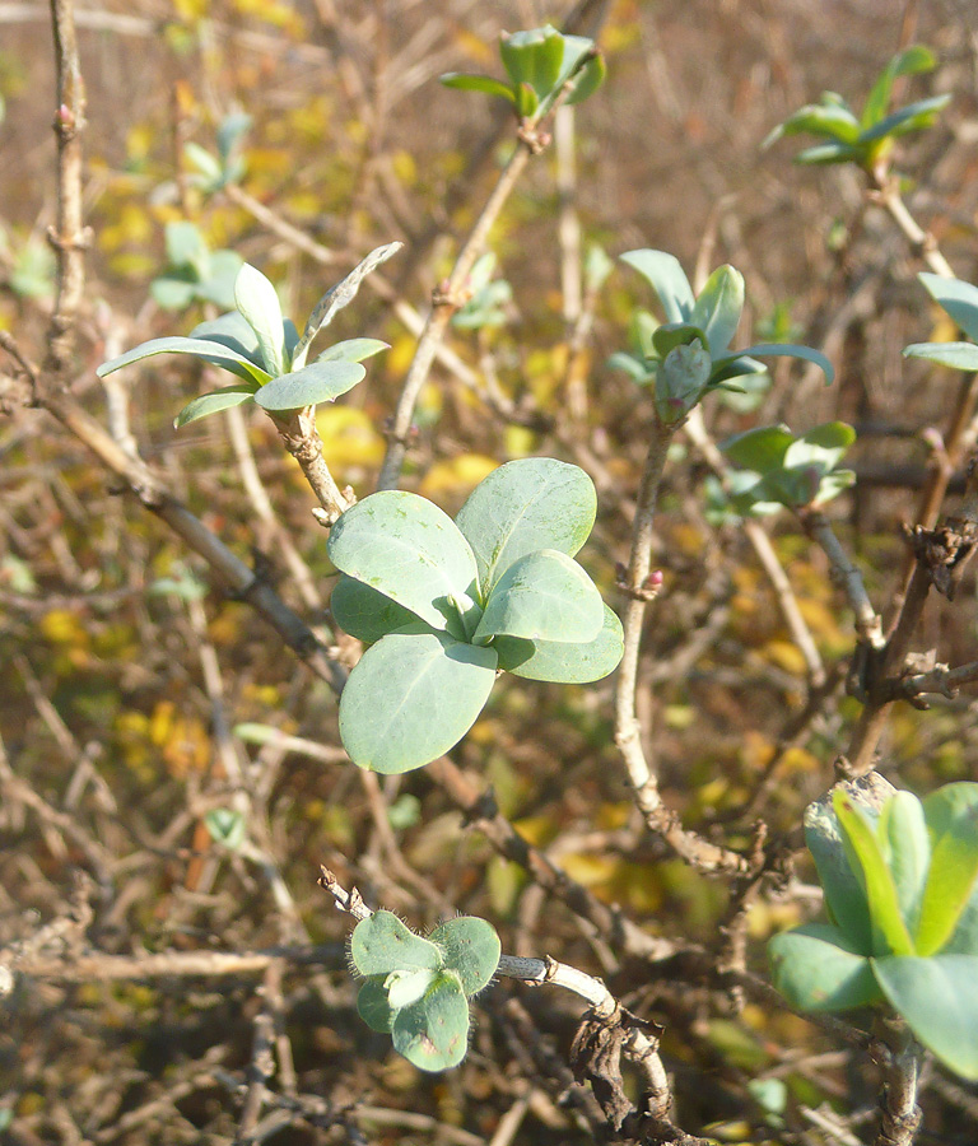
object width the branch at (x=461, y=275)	0.3 cm.
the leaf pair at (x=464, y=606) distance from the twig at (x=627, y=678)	4.1 cm.
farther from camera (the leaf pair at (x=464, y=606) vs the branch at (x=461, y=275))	The branch.
